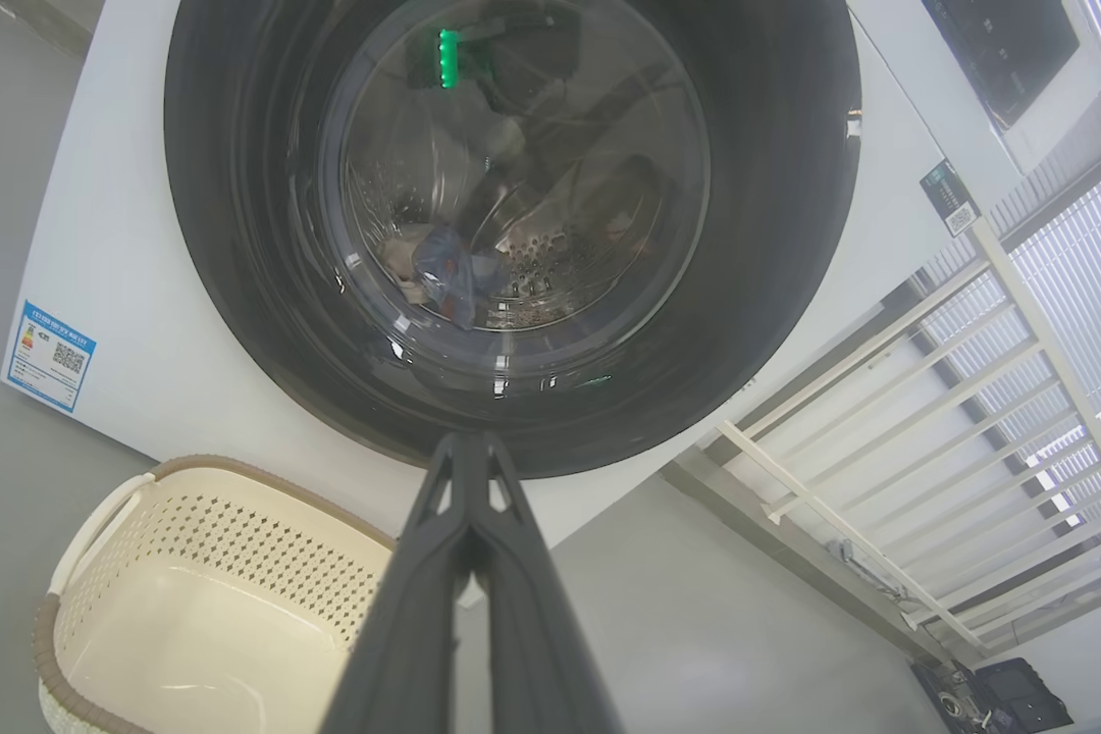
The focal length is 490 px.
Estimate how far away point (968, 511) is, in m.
1.576
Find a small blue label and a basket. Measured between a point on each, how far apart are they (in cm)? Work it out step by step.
Small blue label: at (51, 358), depth ≈ 44.8 cm
Basket: at (219, 572), depth ≈ 48.5 cm
Gap in the image plane ≈ 25.7 cm
Depth gap = 48.5 − 44.8 = 3.7 cm
Total distance = √(gap in the image plane² + depth gap²) = √(25.7² + 3.7²) = 26.0 cm
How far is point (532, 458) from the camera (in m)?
0.446
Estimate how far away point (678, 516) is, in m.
1.368
